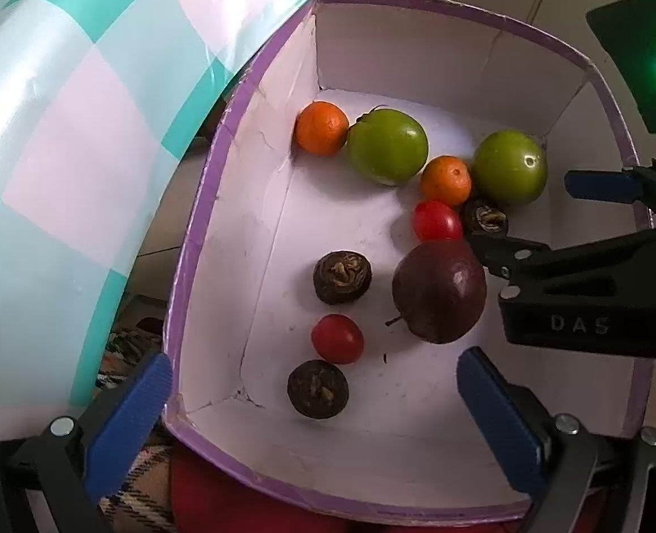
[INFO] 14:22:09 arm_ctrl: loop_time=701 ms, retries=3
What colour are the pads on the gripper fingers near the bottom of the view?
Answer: The pads are blue.
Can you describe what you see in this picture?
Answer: Several round fruits, some small and some larger, and a few dark wrinkled round items lie in a white container with a worn rim, with black gripper parts around it and a checked covering on the left.
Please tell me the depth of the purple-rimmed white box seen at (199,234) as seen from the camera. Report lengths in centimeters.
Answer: Maybe 15.5 cm.
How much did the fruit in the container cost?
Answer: I can't tell what the fruit cost from a photo.
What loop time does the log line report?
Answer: 701 ms
